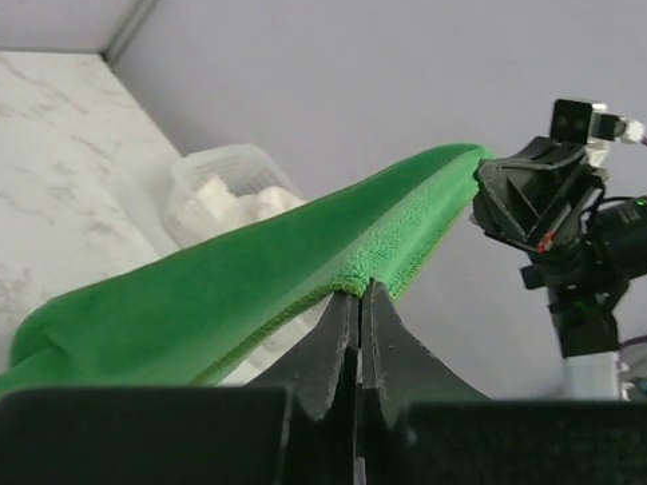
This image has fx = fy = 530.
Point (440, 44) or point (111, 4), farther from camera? Point (111, 4)
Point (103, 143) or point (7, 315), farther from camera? Point (103, 143)
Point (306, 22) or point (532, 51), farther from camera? Point (306, 22)
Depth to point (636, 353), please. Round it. 79 centimetres
